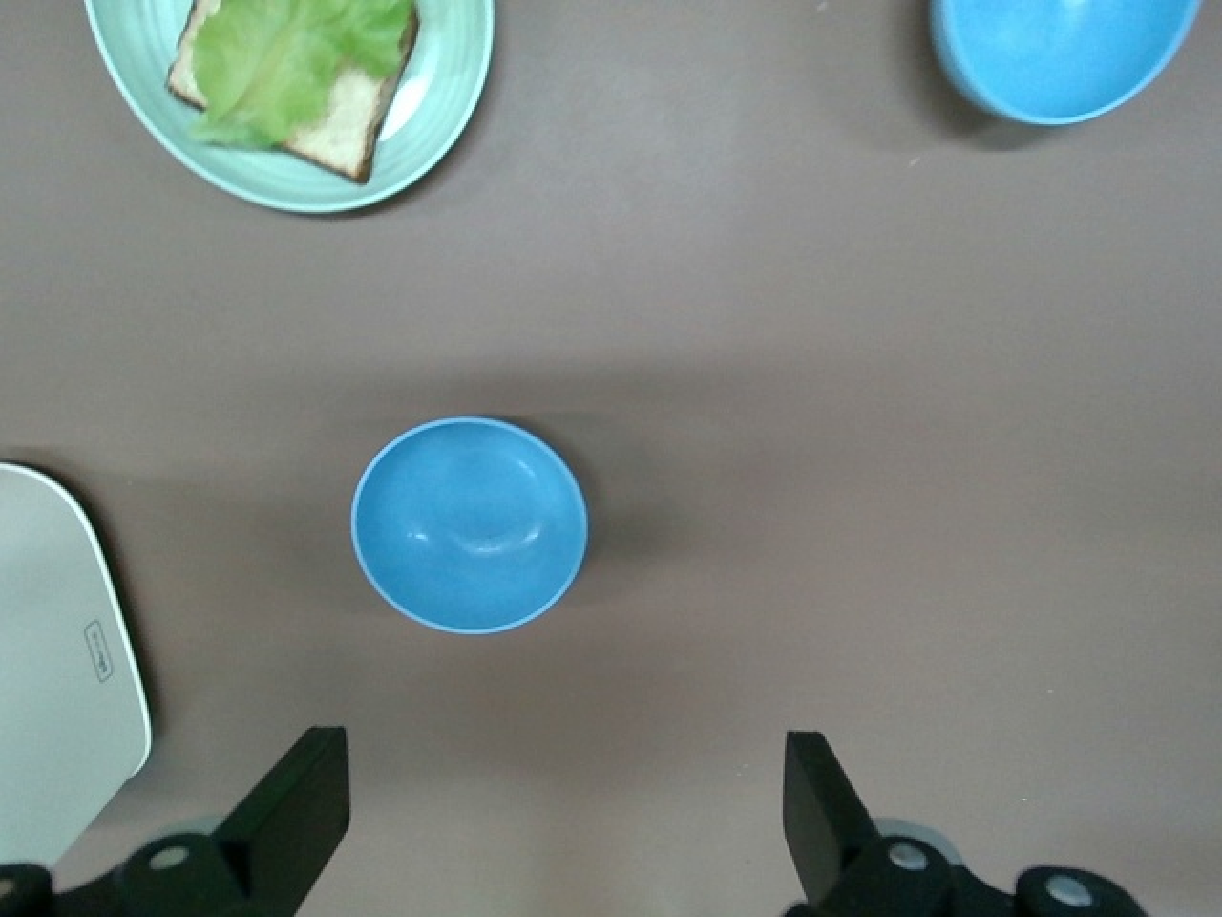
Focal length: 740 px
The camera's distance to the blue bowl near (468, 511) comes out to 46.8 centimeters.
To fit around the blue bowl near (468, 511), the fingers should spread 13.4 centimeters.
